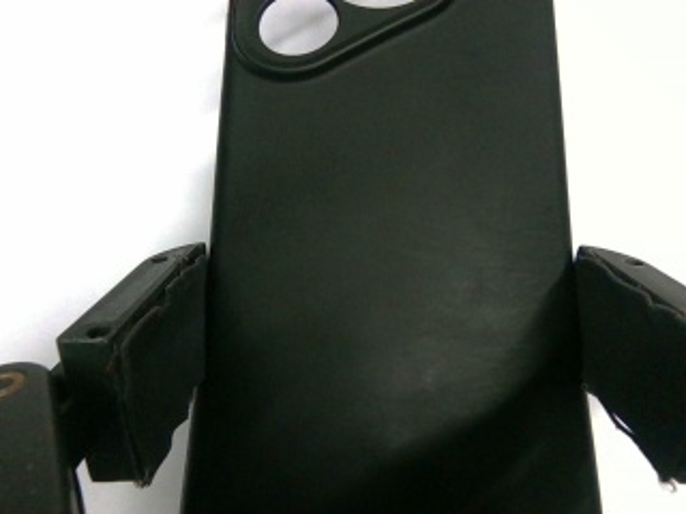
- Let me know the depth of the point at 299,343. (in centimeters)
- Depth: 9.8 centimetres.
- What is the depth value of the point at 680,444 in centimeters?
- The depth is 7.1 centimetres.
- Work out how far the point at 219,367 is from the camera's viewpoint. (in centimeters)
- The point at 219,367 sits about 9.8 centimetres away.
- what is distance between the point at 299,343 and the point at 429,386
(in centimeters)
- Somewhere around 2.8 centimetres.
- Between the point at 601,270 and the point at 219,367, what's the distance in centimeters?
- The distance is about 7.9 centimetres.
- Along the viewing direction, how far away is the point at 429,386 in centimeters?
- Approximately 9.4 centimetres.
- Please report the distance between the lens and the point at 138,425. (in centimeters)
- Estimated at 7.2 centimetres.
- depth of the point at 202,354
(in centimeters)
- Roughly 9.7 centimetres.
